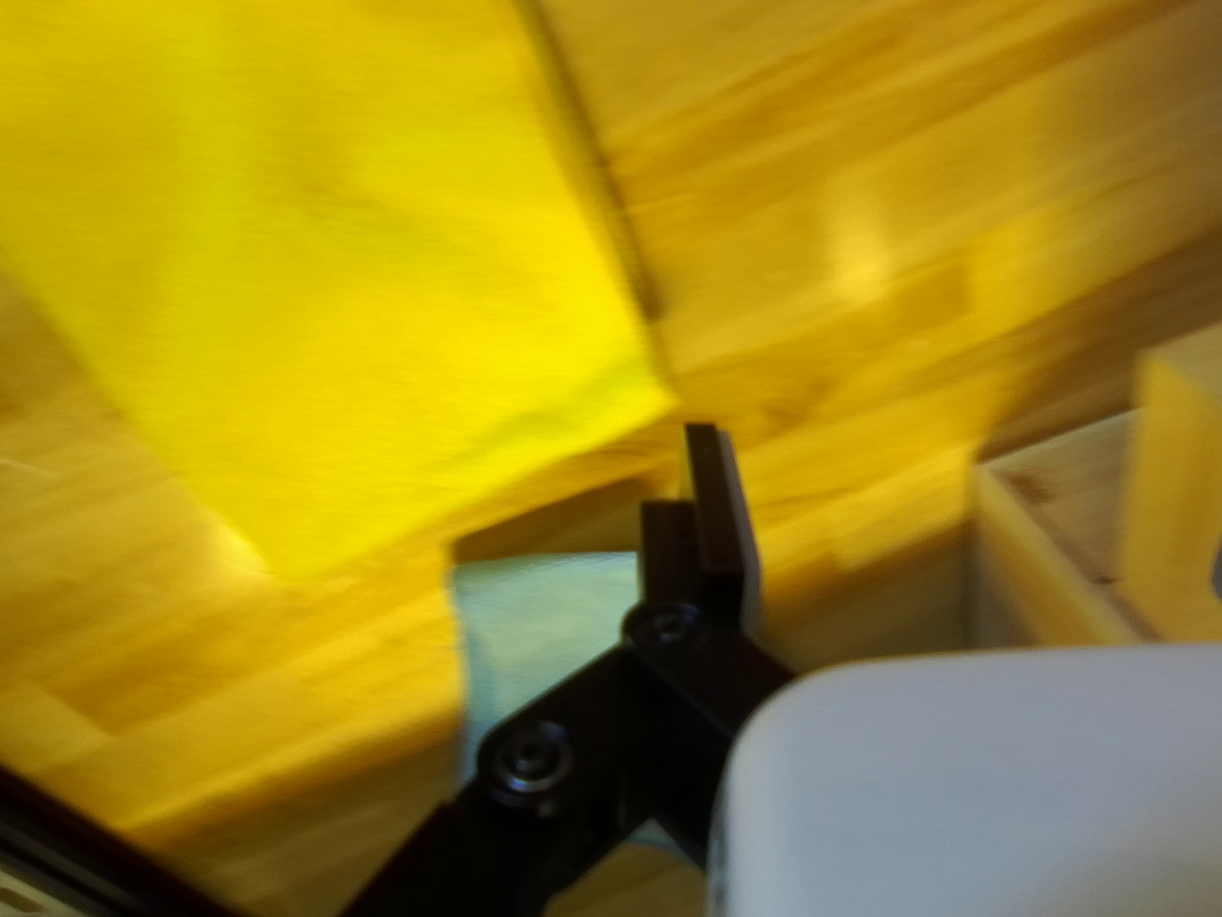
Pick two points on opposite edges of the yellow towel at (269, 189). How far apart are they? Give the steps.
Physical span ≈ 15.3 cm
Endpoints: (36, 298), (533, 67)
Span in pixels = √((533 - 36)² + (298 - 67)²) = 548 px
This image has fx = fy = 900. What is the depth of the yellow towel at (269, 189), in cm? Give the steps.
Depth = focal length × physical span / span in pixels = 900 × 15.3 / 548 = 25.1 cm
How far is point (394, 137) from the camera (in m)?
0.249
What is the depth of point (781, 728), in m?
0.073
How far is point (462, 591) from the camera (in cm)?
34.6
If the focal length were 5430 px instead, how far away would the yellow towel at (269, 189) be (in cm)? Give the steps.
Depth = focal length × physical span / span in pixels = 5430 × 15.3 / 548 = 151.6 cm
